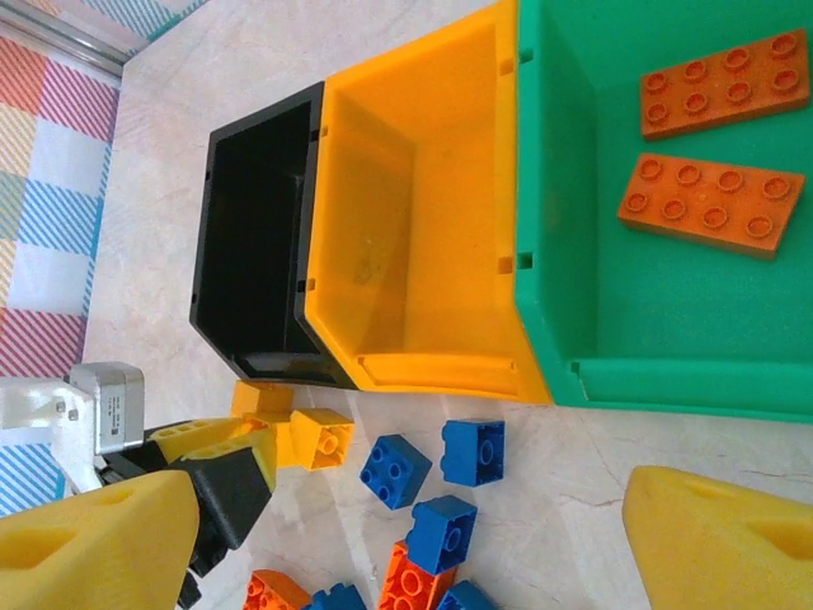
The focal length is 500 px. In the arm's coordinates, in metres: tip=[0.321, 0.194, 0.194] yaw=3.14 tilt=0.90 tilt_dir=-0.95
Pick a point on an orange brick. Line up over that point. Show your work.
Orange brick: pixel (757, 79)
Going straight down, the gripper lands at: (636, 449)
Offset right in the image ≈ 0.071 m
Offset up in the image ≈ 0.156 m
Image right, in the arm's axes = (cos(yaw), sin(yaw)) = (cos(3.14), sin(3.14)) = (-1.000, 0.002)
Image up, in the arm's axes = (-sin(yaw), cos(yaw)) = (-0.002, -1.000)
Move = offset right × image right + offset up × image up = 0.071 × (-1.000, 0.002) + 0.156 × (-0.002, -1.000) = (-0.071, -0.156) m
Target = tip + move = (0.321, 0.194) + (-0.071, -0.156) = (0.250, 0.038) m
Distance to move = √((-0.071)² + (-0.156)²) = 0.171 m
Lined up before the move (within 0.02 m)? 0.171 ≥ 0.02, so no
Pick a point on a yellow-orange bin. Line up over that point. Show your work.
Yellow-orange bin: pixel (410, 295)
Going straight down, the gripper lands at: (636, 449)
Offset right in the image ≈ -0.125 m
Offset up in the image ≈ 0.095 m
Image right, in the arm's axes = (cos(yaw), sin(yaw)) = (cos(3.14), sin(3.14)) = (-1.000, 0.002)
Image up, in the arm's axes = (-sin(yaw), cos(yaw)) = (-0.002, -1.000)
Move = offset right × image right + offset up × image up = -0.125 × (-1.000, 0.002) + 0.095 × (-0.002, -1.000) = (0.125, -0.095) m
Target = tip + move = (0.321, 0.194) + (0.125, -0.095) = (0.446, 0.099) m
Distance to move = √(0.125² + (-0.095)²) = 0.157 m
Lined up before the move (within 0.02 m)? 0.157 ≥ 0.02, so no
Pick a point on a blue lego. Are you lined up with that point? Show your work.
Blue lego: pixel (396, 469)
Going straight down, the gripper lands at: (636, 449)
Offset right in the image ≈ -0.130 m
Offset up in the image ≈ -0.013 m
Image right, in the arm's axes = (cos(yaw), sin(yaw)) = (cos(3.14), sin(3.14)) = (-1.000, 0.002)
Image up, in the arm's axes = (-sin(yaw), cos(yaw)) = (-0.002, -1.000)
Move = offset right × image right + offset up × image up = -0.130 × (-1.000, 0.002) + (-0.013) × (-0.002, -1.000) = (0.130, 0.013) m
Target = tip + move = (0.321, 0.194) + (0.130, 0.013) = (0.451, 0.207) m
Distance to move = √(0.130² + 0.013²) = 0.131 m
Lined up (within 0.02 m)? 0.131 ≥ 0.02, so no
